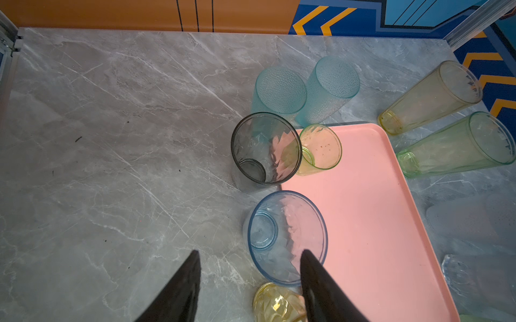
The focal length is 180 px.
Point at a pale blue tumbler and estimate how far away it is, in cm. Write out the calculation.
Position in the image: (334, 81)
Opposite edges: (309, 76), (338, 109)
Size in pixels = sqrt((338 - 309)^2 + (109 - 76)^2) = 44 px
True size: about 7.1 cm
Distance = focal length * true size / size in pixels = 180 * 7.1 / 44 = 29.0 cm
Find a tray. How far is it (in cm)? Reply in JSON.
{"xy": [382, 264], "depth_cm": 32.5}
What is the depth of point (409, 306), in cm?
31.1
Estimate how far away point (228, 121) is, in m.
0.361
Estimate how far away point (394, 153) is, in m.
0.413
